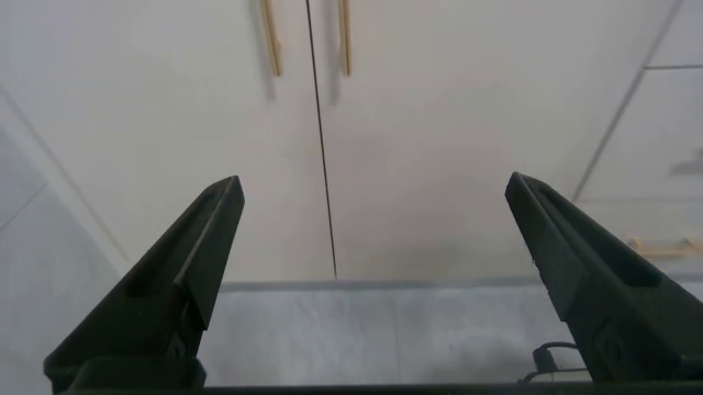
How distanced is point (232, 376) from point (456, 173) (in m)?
0.62

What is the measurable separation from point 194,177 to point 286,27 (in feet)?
0.89

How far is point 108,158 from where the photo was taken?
508 millimetres

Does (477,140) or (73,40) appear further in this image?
(477,140)

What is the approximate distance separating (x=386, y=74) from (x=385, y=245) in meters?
0.35

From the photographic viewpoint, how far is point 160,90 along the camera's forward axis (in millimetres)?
440

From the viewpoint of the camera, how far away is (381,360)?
2.511 feet

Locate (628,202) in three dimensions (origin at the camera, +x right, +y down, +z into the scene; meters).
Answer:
(0.500, 0.002, 0.629)

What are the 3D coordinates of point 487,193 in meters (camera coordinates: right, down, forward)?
(0.228, -0.013, 0.594)

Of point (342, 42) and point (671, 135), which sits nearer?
point (342, 42)

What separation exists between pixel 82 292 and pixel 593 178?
2.932 ft

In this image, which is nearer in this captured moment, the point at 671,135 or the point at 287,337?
the point at 671,135

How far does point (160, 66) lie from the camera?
1.372 feet

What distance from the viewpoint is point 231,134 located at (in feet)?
1.61

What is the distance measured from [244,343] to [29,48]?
65.4 cm

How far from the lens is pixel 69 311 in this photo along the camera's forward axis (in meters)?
0.58

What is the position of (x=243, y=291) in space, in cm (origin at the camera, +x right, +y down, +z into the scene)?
(-27.1, 22.6, 88.7)

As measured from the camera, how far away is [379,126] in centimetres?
49.4

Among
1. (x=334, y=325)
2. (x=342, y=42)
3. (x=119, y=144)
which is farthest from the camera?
(x=334, y=325)

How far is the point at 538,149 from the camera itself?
0.53 metres

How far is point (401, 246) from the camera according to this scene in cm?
69.0

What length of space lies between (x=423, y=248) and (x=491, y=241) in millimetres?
133

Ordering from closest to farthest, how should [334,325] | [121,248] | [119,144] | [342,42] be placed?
[342,42], [119,144], [121,248], [334,325]
